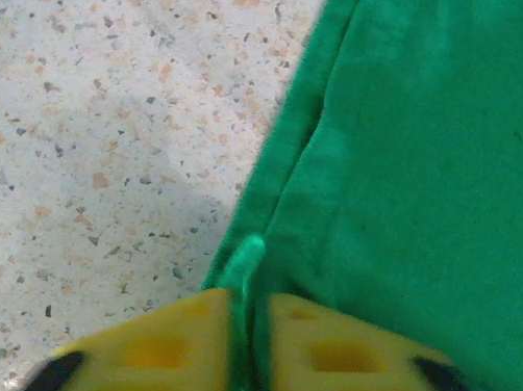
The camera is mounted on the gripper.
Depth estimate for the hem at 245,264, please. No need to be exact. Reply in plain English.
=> Looks like 123 millimeters.
